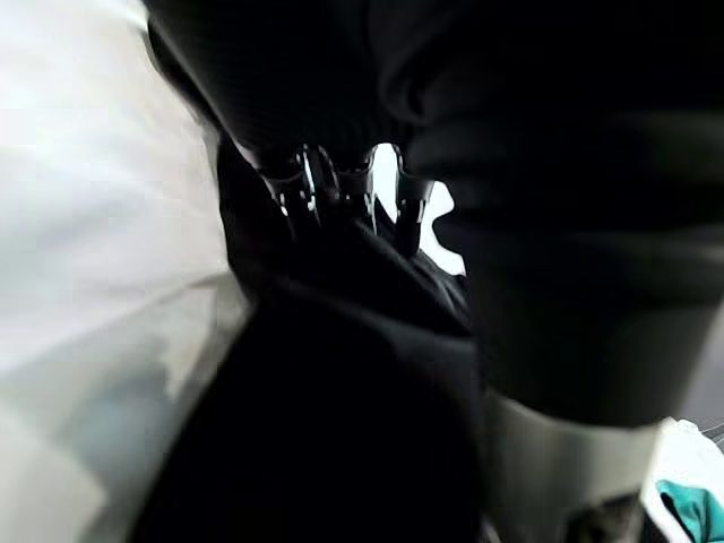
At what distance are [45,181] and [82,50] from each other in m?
0.095

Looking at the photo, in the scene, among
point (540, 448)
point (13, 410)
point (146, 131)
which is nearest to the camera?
point (540, 448)

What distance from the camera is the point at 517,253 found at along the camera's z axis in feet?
0.191

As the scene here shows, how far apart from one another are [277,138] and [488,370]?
0.075m

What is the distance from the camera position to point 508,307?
64 millimetres

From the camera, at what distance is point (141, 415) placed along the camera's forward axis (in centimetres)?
12.3

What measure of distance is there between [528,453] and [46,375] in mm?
146

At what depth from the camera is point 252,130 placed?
0.279 feet

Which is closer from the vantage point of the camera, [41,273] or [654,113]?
[654,113]

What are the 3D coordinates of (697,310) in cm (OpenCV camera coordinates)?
(5.0, 0.4, 5.2)

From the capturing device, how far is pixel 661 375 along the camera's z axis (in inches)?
2.26

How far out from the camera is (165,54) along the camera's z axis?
215 millimetres

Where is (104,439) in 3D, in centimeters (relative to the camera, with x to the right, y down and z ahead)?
(-8.9, 5.2, 11.4)

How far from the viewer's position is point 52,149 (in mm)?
147

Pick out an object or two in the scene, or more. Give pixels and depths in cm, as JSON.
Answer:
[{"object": "black cloth", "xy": [329, 430], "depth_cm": 12.2}]

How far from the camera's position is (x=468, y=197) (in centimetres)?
6.4

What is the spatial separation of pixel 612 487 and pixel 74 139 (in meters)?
0.229

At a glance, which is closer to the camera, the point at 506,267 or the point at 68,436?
the point at 506,267
